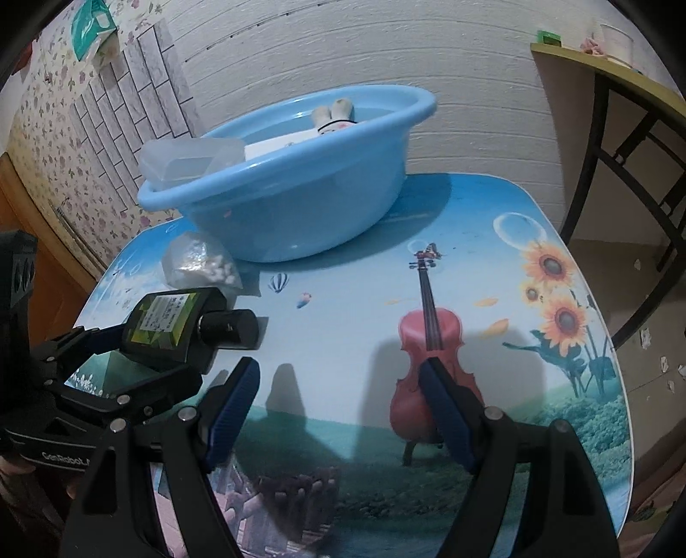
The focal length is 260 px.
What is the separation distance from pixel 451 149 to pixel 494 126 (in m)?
0.15

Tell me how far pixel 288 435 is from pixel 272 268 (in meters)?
0.12

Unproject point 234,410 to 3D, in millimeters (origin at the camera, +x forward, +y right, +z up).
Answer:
(82, -38, -44)

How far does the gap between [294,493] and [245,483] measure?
27mm

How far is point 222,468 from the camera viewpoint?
10.5 centimetres

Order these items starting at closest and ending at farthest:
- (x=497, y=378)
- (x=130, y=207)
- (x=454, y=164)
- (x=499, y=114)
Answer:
(x=497, y=378), (x=499, y=114), (x=454, y=164), (x=130, y=207)

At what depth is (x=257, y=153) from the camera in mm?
128

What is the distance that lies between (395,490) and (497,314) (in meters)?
0.11

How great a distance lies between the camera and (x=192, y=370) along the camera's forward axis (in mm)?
120

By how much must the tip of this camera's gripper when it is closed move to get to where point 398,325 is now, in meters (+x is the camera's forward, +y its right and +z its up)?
(0.015, 0.032, 0.016)

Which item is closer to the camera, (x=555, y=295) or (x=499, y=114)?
(x=555, y=295)

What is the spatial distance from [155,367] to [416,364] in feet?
0.56

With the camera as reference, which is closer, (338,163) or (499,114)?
(338,163)

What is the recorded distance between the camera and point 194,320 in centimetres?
14.6

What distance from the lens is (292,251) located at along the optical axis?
174 millimetres

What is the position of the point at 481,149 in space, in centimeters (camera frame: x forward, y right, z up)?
(56.0, 37.8, 37.6)

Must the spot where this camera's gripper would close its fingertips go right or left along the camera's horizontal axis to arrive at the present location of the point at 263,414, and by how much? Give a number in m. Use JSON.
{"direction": "left", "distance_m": 0.042}

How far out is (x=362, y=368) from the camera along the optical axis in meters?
0.13

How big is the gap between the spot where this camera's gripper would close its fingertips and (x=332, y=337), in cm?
2.2

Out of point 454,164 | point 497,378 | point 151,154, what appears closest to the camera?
point 497,378

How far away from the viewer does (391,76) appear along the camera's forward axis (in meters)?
0.46

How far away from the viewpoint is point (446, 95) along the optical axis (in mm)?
467

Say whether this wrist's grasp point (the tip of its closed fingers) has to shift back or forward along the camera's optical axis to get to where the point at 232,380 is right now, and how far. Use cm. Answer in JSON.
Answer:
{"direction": "back", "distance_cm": 3.7}

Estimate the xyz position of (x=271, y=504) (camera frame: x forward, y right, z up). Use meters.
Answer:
(0.091, -0.033, -0.102)

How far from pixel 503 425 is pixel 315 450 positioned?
84 mm

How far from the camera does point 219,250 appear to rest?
0.533ft

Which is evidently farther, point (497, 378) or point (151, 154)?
point (151, 154)
